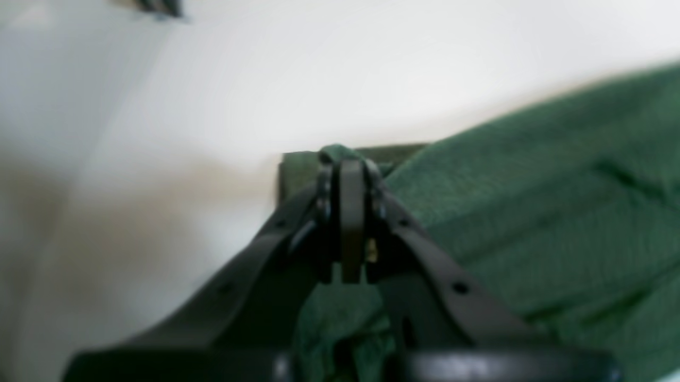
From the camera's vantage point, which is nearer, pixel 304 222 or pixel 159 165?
pixel 304 222

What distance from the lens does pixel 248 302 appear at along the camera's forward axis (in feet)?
0.198

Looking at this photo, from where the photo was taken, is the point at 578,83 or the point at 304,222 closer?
the point at 304,222

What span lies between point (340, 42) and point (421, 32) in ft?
0.200

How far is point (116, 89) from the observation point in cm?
22.9

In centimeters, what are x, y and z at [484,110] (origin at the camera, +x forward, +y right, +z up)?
(21.3, 10.3, 6.2)

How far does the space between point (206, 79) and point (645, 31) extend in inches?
13.19

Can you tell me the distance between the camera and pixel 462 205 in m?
0.187

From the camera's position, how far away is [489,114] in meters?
0.213

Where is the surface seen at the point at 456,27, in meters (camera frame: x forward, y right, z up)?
(0.215, 0.084, 0.125)

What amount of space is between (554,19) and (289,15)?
200 mm

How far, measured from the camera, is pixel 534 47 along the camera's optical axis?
213 mm

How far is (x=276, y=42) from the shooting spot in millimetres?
223

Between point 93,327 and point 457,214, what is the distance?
11.32 inches

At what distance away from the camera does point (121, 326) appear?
0.221 meters

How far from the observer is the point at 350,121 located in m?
0.218

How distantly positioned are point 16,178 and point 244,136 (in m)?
0.198

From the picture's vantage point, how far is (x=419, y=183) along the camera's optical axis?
18.8 cm

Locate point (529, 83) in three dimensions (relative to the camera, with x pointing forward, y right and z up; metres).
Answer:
(0.212, 0.136, 0.082)

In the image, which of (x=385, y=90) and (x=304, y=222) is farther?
(x=385, y=90)

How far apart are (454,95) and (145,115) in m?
0.240
